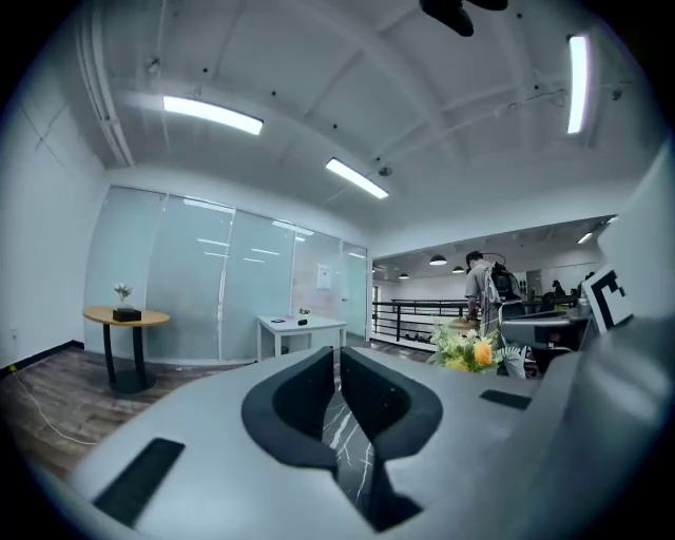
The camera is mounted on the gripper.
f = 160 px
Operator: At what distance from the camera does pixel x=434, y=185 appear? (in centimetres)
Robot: Somewhere near 299.7 cm.
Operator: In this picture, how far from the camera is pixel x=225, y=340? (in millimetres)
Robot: That's 1973 mm.
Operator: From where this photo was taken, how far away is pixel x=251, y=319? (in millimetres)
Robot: Looks like 2258 mm.
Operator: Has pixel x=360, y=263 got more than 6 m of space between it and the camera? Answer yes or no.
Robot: no
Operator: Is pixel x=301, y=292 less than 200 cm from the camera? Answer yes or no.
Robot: no
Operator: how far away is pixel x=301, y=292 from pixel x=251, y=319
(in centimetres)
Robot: 96.2 cm or so.
